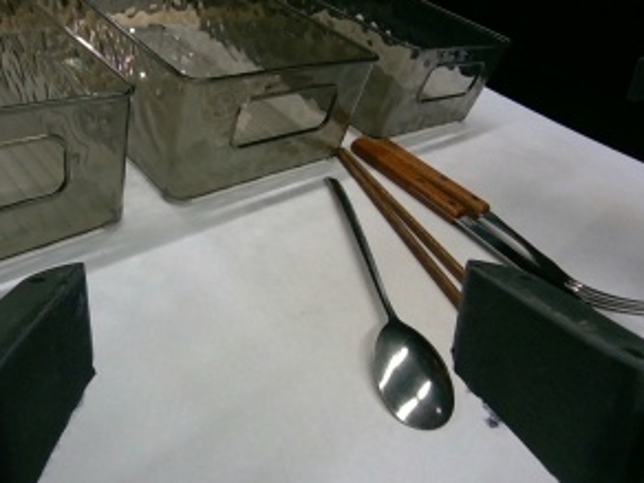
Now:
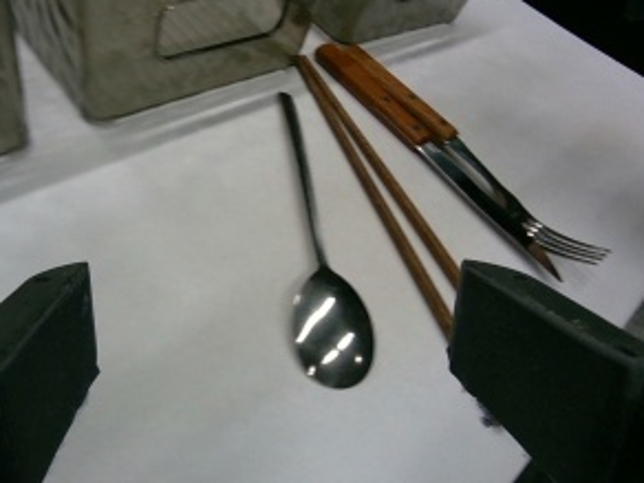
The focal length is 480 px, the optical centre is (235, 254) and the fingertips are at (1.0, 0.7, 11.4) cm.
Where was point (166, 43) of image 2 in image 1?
[238, 134]
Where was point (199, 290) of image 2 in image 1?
[284, 340]
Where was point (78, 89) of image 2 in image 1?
[163, 173]
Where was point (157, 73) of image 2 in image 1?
[229, 160]
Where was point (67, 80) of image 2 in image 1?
[150, 167]
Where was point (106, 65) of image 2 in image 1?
[190, 152]
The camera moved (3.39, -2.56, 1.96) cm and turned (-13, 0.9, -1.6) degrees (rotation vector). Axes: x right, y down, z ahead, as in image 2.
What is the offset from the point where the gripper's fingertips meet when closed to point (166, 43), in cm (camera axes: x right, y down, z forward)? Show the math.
Same point in image 1: (238, 134)
Lens distortion: small
Without the rotation = (238, 134) rotated by (13, -0.9, 1.6) degrees = (236, 9)
Parallax in x = 236 − 166 = 70 px
Pixels from centre = 236 − 235 = 1 px
Depth = (focal length × move right − pixels from centre × move ahead) / parallax = (480 × 3.39 − 1 × 1.96) / 70 = (1627.2 − 1.96) / 70 = 1625.24 / 70 = 23.2 cm
Right of the camera = (x − centre x) × depth / focal length = (166 − 235) × 23.2 / 480 = -3.3 cm
Down from the camera = (y − centre y) × depth / focal length = (43 − 254) × 23.2 / 480 = -10.2 cm
From the fingertips = (right, down, depth) − fingertips = (-3.3, -10.2, 23.2) − (1.0, 0.7, 11.4) = (-4.3, -10.9, 11.8) cm
If I closed now, would that point be between the fingertips? no
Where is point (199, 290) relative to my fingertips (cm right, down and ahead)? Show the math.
Same point in image 1: (284, 340)
Lens distortion: small
Without the rotation = (284, 340) rotated by (13, -0.9, 1.6) degrees = (275, 231)
Parallax in x = 275 − 199 = 76 px
Pixels from centre = 275 − 235 = 40 px
Depth = (focal length × move right − pixels from centre × move ahead) / parallax = (480 × 3.39 − 40 × 1.96) / 76 = (1627.2 − 78.4) / 76 = 1548.8 / 76 = 20.4 cm
Right of the camera = (x − centre x) × depth / focal length = (199 − 235) × 20.4 / 480 = -1.5 cm
Down from the camera = (y − centre y) × depth / focal length = (290 − 254) × 20.4 / 480 = 1.5 cm
From the fingertips = (right, down, depth) − fingertips = (-1.5, 1.5, 20.4) − (1.0, 0.7, 11.4) = (-2.5, 0.8, 9.0) cm
If I closed now, would that point be between the fingertips? no
